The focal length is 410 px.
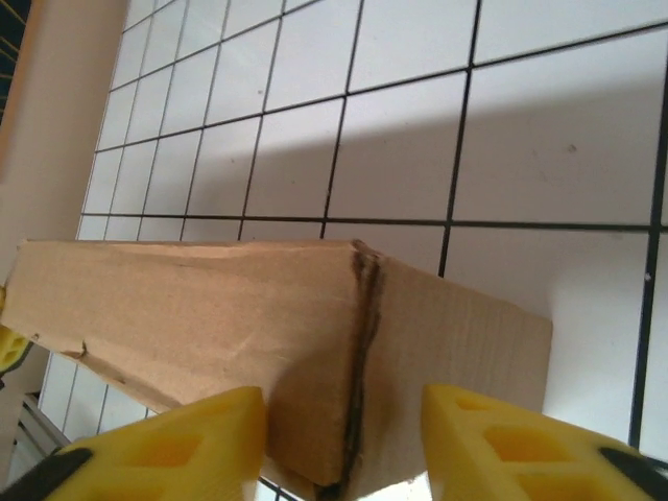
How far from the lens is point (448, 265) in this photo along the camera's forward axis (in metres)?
0.244

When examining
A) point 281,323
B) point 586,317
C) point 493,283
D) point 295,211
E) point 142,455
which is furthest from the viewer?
point 295,211

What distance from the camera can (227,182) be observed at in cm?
40.2

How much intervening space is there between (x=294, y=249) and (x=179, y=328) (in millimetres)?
51

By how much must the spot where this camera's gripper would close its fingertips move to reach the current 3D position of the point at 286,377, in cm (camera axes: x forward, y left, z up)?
(0.1, 1.3, 0.7)

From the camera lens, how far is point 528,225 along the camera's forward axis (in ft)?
0.719

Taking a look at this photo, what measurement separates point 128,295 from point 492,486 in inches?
5.49

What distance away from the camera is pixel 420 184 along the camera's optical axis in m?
0.266

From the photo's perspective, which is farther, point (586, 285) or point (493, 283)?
point (493, 283)

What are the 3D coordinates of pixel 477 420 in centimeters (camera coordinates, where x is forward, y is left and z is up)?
(7.2, -2.5, -2.9)

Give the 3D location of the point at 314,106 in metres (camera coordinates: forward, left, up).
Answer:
(0.341, 0.016, 0.123)

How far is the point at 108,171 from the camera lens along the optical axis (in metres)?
0.599

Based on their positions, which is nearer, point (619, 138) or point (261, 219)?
point (619, 138)

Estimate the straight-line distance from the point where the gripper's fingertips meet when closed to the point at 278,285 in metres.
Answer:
0.032

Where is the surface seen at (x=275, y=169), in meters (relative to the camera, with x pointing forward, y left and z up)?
(0.359, 0.051, 0.074)

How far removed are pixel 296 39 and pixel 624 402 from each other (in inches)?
14.25

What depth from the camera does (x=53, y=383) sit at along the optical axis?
59.1cm

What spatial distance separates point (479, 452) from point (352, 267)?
1.66 inches

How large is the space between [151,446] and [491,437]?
0.188 feet

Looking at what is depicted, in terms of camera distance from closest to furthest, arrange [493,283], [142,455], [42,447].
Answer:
[142,455], [493,283], [42,447]

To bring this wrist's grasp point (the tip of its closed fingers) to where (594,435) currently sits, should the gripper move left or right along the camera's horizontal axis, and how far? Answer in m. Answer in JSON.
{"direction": "right", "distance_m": 0.040}

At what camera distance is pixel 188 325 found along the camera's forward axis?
123 mm

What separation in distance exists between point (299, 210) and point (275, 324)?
0.781 ft

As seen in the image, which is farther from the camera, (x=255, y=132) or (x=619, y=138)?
(x=255, y=132)

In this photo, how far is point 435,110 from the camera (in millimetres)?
267

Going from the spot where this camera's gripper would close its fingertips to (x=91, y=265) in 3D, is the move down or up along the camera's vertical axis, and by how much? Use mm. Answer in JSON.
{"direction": "up", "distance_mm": 30}

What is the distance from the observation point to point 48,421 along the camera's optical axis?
0.577 metres
